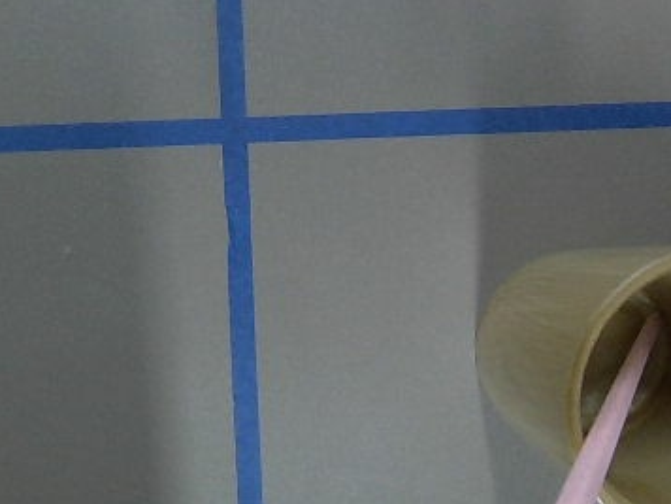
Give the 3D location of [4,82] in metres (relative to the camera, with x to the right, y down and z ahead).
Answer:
(-0.128, -0.066, 0.344)

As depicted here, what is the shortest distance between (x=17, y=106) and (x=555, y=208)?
215 mm

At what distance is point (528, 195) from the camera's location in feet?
1.147

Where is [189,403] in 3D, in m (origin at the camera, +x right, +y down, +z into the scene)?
(-0.059, 0.061, 0.348)

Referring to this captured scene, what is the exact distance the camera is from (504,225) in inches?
13.76

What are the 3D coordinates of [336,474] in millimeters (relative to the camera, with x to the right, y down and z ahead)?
(0, 90, 350)

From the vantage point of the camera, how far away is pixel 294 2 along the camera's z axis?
13.62 inches

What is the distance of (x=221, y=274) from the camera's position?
347mm

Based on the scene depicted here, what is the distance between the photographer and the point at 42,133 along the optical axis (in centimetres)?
34.4

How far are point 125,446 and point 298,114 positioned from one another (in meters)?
0.149

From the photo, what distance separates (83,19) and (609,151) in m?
0.213

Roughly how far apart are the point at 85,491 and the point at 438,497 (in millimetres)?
142

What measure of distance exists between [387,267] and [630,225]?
0.100 meters

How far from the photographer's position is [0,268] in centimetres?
34.5

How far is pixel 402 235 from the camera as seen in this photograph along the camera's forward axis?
0.349 meters

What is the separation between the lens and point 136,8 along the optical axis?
34.4cm

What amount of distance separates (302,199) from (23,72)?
0.118m

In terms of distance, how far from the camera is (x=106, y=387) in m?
0.347
